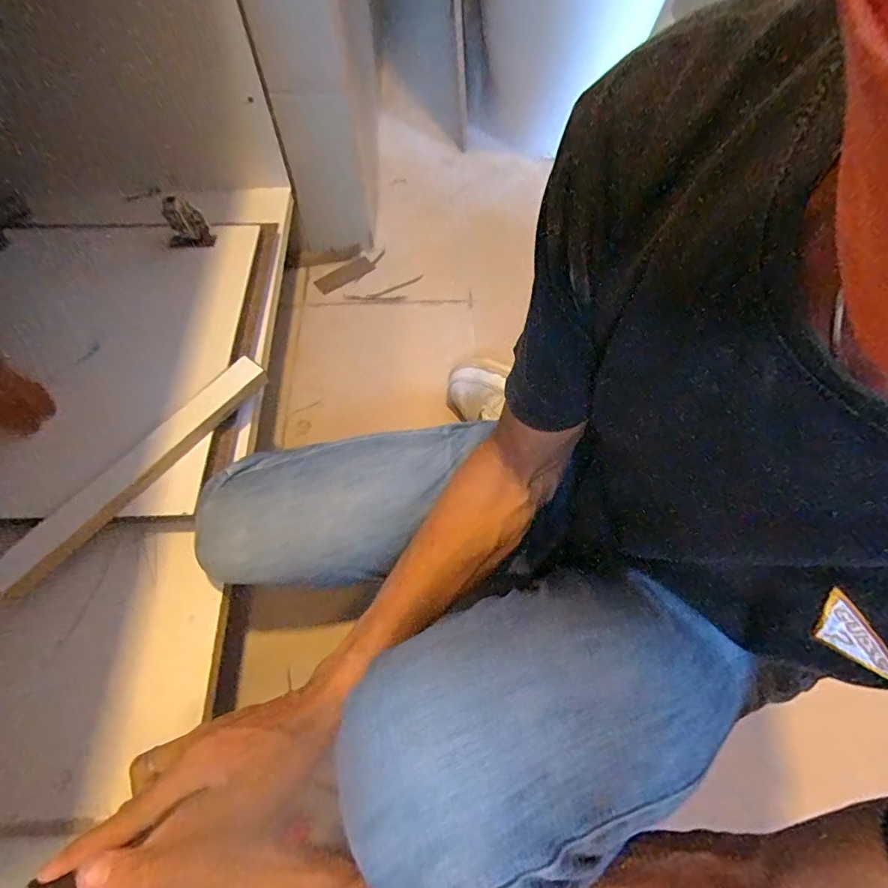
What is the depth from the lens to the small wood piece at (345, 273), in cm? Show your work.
Opposite edges: (318, 290), (376, 261)
Physical size across the view ≈ 12.3 cm
Apparent size = √((376 − 318)² + (290 − 261)²) = 65 px
Focal length ≈ 490 px
Distance from the camera = focal length × physical size ÷ apparent size = 490 × 12.3 ÷ 65 = 92.7 cm
